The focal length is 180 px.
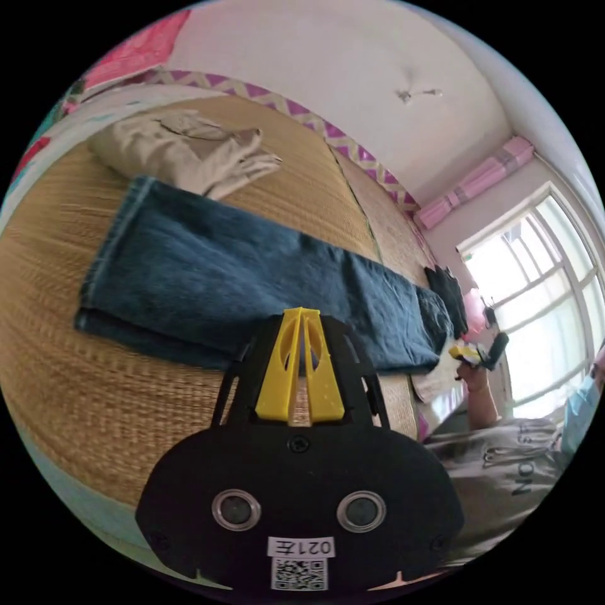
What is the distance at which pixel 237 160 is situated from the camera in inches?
12.41

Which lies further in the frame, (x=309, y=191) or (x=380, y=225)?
(x=380, y=225)

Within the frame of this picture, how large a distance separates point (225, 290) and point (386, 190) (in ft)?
9.370

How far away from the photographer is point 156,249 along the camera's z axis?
0.542 feet

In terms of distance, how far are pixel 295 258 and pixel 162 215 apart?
0.769 ft

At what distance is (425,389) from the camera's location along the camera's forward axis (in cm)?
48.1

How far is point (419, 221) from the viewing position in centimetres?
232.0

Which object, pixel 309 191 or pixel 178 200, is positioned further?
pixel 309 191

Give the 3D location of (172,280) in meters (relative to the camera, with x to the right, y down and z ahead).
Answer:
(-0.155, -0.032, 0.172)

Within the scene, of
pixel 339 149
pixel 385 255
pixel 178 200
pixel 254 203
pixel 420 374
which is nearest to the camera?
pixel 178 200

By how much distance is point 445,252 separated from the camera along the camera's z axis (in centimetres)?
204.2

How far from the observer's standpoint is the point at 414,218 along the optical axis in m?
2.339

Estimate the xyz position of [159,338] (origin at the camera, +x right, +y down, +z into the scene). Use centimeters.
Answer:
(-16.5, 3.5, 15.9)

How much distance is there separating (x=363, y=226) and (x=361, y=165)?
6.418ft

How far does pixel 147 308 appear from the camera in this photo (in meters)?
0.144

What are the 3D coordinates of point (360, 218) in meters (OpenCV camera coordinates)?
(0.245, -0.394, 0.708)

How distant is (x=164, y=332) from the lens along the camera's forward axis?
0.161 meters

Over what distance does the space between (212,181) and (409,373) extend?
2.210 ft

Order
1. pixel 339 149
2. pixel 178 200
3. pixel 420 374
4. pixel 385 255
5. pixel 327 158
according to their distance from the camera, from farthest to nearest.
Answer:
pixel 339 149
pixel 327 158
pixel 385 255
pixel 420 374
pixel 178 200

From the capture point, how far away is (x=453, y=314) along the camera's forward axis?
1.014 m

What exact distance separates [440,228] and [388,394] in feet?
9.514

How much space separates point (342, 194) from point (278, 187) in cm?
42.8

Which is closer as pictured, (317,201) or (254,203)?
(254,203)
